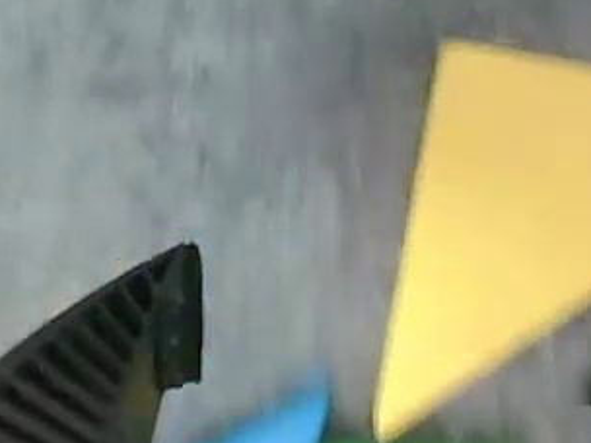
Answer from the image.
Please tell me the depth of the spot at pixel 354,203 as seen from the camera. Tell me briefly.
Around 16.6 cm.
camera to the yellow triangle located at 556,204 distance pls
Tell me briefly.
About 16.4 cm.
When you look at this photo, can you tell me which of the two, the spot at pixel 302,125 or the spot at pixel 125,319, is positioned farther away from the camera that took it? Tell me briefly.
That's the spot at pixel 302,125.
Where along the depth axis is the spot at pixel 477,41, counting from the camera? Tell me briefly.
Close to 16.1 cm.
Checking: how far is the spot at pixel 125,39 from my camera right now? Tell me briefly.
That's 16.1 cm.
